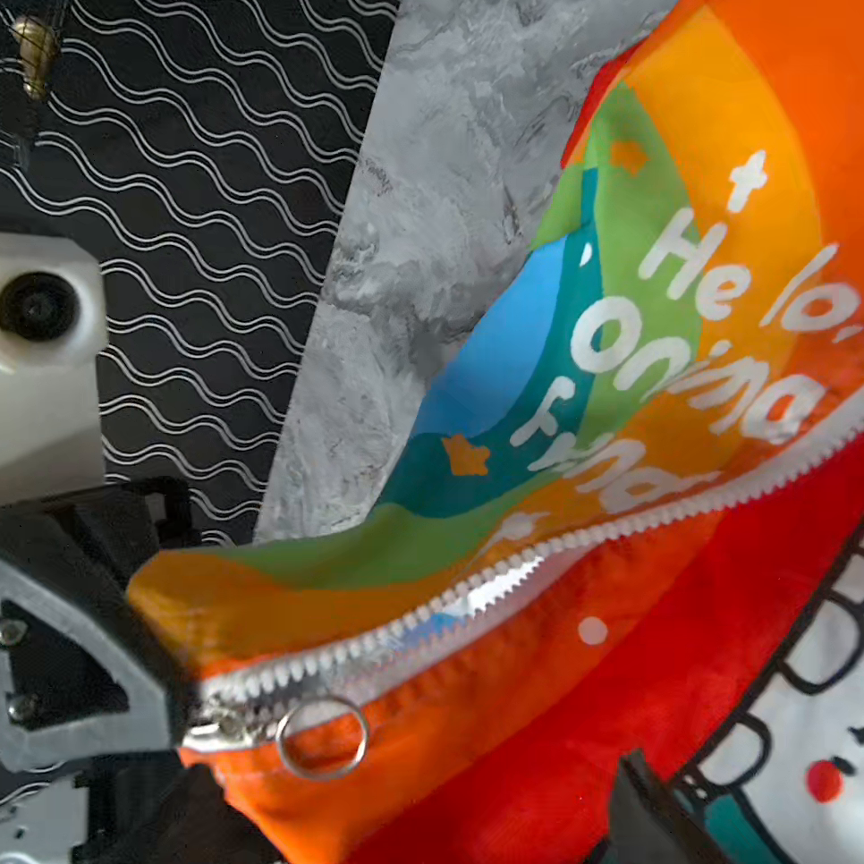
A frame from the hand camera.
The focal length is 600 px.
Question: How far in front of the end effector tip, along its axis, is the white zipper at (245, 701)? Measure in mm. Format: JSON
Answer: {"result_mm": 34}

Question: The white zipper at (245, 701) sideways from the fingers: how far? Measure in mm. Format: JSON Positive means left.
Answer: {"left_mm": 36}

